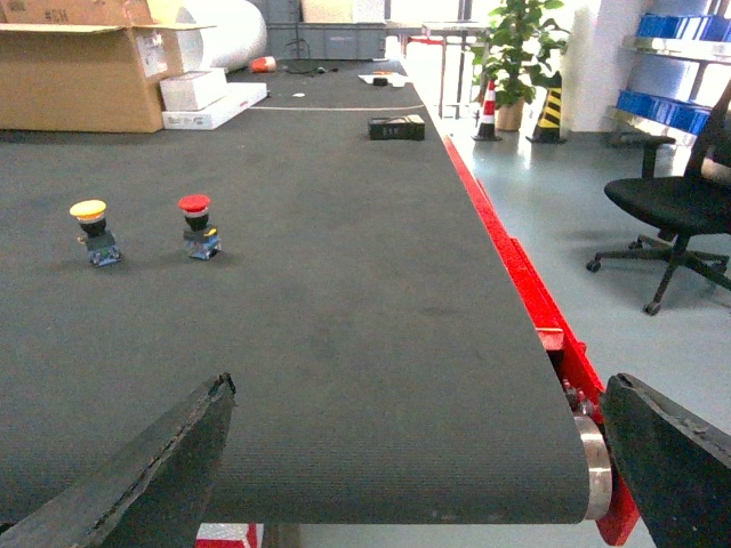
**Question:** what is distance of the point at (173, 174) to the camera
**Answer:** Roughly 927 mm.

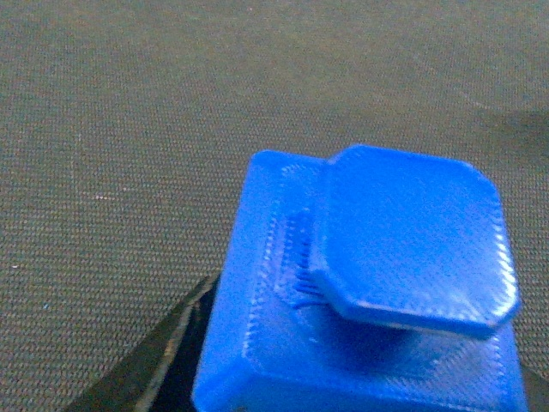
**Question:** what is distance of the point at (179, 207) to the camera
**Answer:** Roughly 143 mm.

